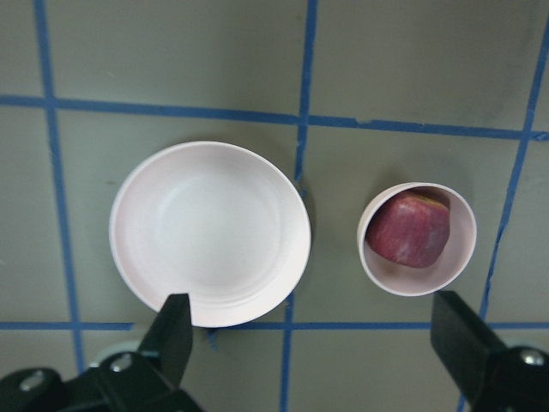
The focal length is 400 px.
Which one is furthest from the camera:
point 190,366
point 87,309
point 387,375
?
point 387,375

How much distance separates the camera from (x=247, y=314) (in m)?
0.44

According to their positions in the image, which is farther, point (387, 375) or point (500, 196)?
point (387, 375)

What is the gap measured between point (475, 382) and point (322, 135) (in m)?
0.33

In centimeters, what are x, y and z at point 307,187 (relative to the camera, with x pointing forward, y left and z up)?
(43.2, -2.8, 1.8)

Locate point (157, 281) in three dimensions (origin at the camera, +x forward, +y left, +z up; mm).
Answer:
(432, 133, -82)

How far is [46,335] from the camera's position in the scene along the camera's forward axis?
0.45 m

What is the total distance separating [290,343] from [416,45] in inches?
14.24

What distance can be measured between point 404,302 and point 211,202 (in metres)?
0.26

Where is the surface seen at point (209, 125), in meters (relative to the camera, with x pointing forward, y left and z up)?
(0.401, 0.072, 0.079)

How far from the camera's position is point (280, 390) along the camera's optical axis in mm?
508

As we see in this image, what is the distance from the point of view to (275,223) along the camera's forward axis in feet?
1.42

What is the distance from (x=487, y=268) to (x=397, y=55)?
0.28 meters

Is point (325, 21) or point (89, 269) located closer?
point (325, 21)

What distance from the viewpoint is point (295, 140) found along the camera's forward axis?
41.4 cm

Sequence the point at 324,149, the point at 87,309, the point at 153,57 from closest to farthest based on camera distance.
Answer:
the point at 153,57, the point at 324,149, the point at 87,309

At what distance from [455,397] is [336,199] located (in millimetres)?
335

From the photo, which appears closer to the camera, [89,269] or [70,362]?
[89,269]

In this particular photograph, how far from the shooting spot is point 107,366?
0.10 meters

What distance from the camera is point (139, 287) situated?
420 millimetres

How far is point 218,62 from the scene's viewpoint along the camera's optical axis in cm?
38.4

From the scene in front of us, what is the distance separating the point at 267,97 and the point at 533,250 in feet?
1.21

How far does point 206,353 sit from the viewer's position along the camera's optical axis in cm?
48.0
